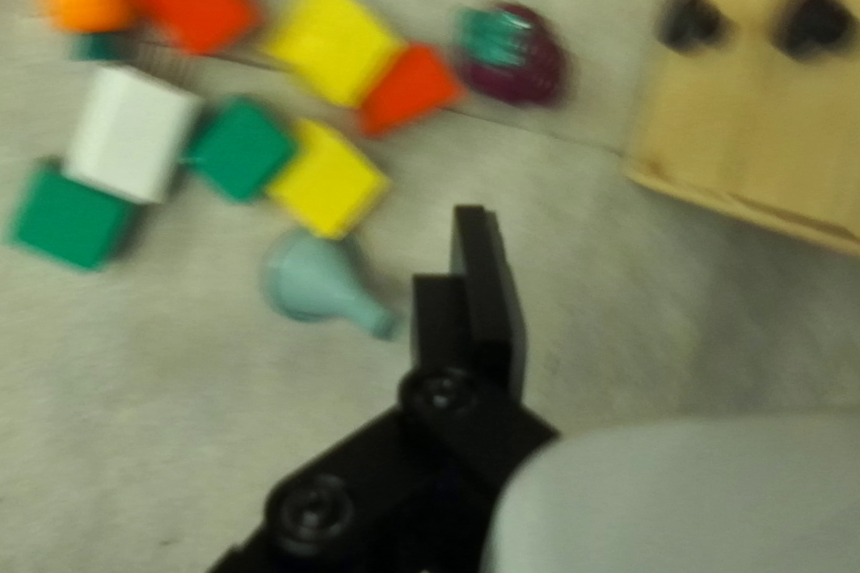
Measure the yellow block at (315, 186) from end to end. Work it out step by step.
Actual size ≈ 4.3 cm
Edge pixels: (292, 214), (351, 145)
Size in the image = √((351 − 292)² + (214 − 145)²) = 91 px
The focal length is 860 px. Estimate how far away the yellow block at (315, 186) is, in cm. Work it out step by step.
Distance from the camera = focal length × actual size ÷ size in the image = 860 × 4.3 ÷ 91 = 40.6 cm
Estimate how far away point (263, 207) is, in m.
0.431
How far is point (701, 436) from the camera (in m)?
0.080
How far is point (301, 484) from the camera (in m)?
0.099
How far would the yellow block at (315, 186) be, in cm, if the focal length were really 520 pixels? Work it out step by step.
Distance from the camera = focal length × actual size ÷ size in the image = 520 × 4.3 ÷ 91 = 24.6 cm
